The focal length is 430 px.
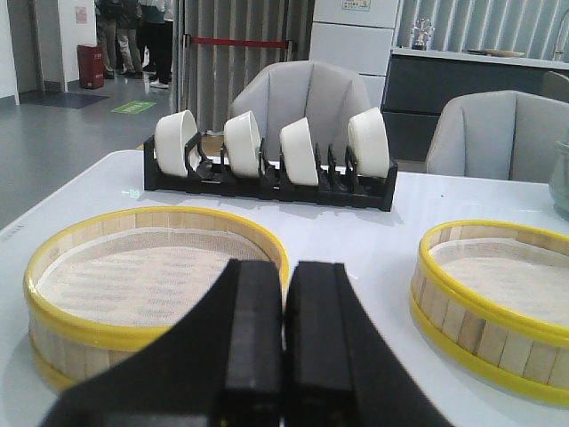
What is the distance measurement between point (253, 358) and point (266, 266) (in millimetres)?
34

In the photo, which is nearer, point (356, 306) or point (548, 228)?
point (356, 306)

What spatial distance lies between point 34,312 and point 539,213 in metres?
0.767

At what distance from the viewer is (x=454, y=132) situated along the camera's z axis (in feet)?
3.402

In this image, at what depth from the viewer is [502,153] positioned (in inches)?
42.56

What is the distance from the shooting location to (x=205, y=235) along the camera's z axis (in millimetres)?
495

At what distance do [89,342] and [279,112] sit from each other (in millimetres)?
1299

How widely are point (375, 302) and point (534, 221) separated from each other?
1.367 feet

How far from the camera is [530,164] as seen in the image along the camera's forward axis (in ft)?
3.483

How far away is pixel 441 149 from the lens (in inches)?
39.45

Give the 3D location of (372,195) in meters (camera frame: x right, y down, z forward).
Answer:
(0.143, 0.003, 0.708)

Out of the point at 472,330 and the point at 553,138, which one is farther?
the point at 553,138

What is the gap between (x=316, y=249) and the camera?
1.857ft

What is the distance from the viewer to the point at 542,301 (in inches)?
17.28

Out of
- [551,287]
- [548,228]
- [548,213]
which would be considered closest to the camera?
[551,287]

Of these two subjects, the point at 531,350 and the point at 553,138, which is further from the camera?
the point at 553,138

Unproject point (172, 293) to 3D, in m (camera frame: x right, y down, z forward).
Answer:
(-0.106, 0.093, 0.409)

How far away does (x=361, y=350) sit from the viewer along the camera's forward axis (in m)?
0.080

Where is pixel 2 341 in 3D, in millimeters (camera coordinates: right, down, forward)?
(-238, 124, 369)

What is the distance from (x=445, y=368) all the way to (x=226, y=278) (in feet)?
1.119

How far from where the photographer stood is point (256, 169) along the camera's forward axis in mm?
707

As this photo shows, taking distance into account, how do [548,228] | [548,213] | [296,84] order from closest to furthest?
[548,228], [548,213], [296,84]

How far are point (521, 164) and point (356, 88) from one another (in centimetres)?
58.4
